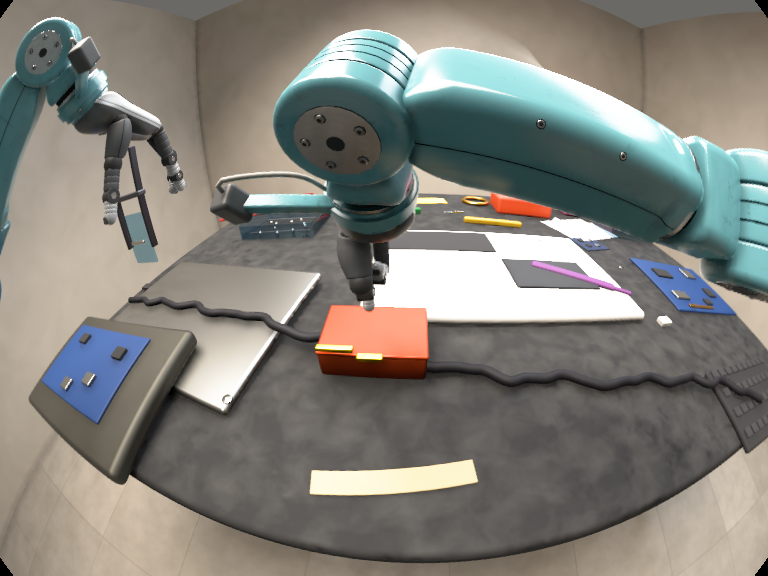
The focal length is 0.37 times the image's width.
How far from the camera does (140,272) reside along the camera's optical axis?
1622 millimetres

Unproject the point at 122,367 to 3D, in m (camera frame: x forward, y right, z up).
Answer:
(0.303, -0.419, -0.128)

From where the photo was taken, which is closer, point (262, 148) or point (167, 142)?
point (167, 142)

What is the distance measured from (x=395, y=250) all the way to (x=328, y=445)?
1.630 feet

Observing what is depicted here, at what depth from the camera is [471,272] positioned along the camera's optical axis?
58.9 cm

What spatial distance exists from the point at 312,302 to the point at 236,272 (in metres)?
0.229

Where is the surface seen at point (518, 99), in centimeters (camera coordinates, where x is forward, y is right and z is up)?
(8.1, 5.0, 7.1)

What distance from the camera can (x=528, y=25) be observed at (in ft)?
4.590

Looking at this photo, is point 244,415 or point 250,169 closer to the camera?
point 244,415

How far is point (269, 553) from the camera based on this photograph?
0.588m

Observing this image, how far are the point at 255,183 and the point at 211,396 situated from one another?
255.4 centimetres

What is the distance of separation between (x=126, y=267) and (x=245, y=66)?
1971 millimetres

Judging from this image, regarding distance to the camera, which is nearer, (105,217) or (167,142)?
(105,217)

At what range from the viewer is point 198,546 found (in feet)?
1.779

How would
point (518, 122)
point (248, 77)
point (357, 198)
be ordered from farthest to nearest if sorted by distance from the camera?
1. point (248, 77)
2. point (357, 198)
3. point (518, 122)

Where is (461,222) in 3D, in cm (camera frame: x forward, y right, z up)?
(94.0, 26.9, 22.8)

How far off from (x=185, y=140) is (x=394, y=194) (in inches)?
113.14

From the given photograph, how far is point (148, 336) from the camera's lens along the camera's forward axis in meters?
0.370

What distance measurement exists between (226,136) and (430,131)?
2887mm

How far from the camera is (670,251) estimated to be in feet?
5.121

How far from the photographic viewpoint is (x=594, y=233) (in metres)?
0.888

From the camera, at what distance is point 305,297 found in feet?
1.742

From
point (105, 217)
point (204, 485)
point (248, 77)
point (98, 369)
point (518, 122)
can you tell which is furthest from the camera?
point (248, 77)
